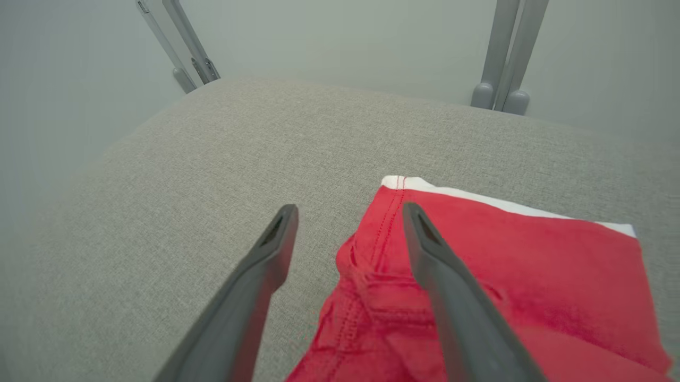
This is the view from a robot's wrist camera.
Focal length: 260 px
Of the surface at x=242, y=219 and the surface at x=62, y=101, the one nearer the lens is the surface at x=242, y=219.
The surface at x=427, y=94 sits 64.5 centimetres from the camera.
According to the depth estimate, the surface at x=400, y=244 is 14.3 centimetres from the camera.
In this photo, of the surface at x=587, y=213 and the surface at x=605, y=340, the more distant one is the surface at x=587, y=213.
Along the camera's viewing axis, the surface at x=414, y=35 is 56.5 centimetres out.
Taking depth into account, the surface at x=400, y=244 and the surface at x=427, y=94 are 59.7 centimetres apart.
